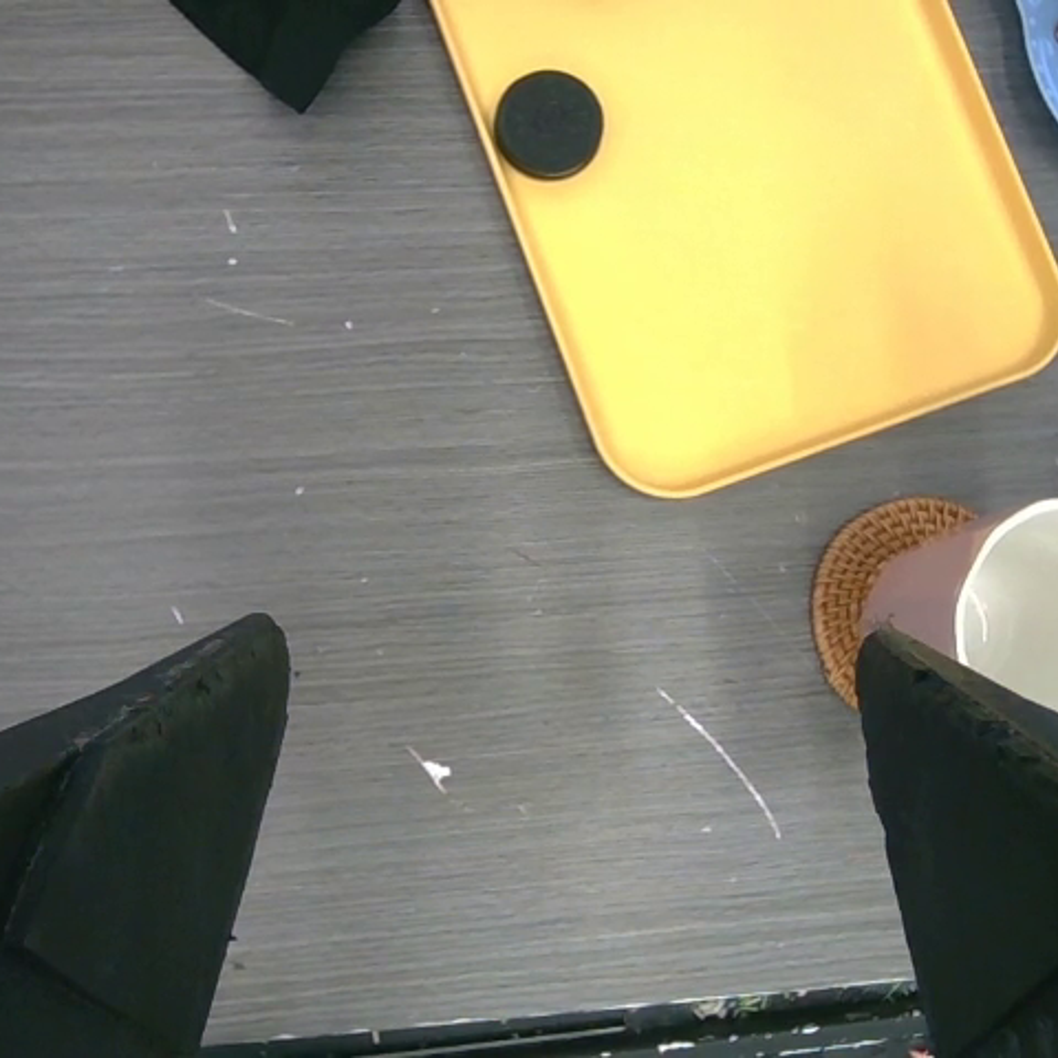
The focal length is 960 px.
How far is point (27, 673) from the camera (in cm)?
37.4
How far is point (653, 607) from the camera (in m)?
0.399
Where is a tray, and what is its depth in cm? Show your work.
Pixel: (799, 281)
Edge pixels: (528, 262), (981, 97)
Span in pixels = √((981 - 528)² + (262 - 97)²) = 482 px
Actual span ≈ 22.0 cm
Distance = focal length × actual span / span in pixels = 960 × 22.0 / 482 = 43.8 cm
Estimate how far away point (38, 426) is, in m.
0.384
